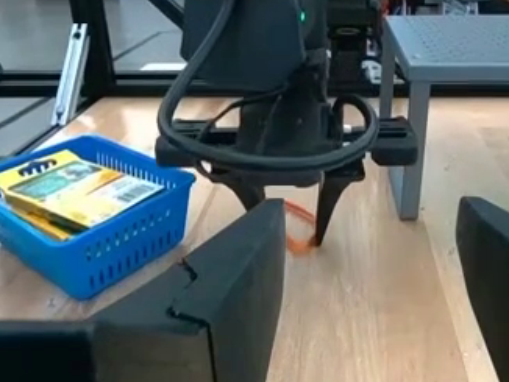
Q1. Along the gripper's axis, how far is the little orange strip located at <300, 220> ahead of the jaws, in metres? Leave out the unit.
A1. 0.278

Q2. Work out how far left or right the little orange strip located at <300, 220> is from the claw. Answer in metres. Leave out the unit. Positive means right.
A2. -0.028

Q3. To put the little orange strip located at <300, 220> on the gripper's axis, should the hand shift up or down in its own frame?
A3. down

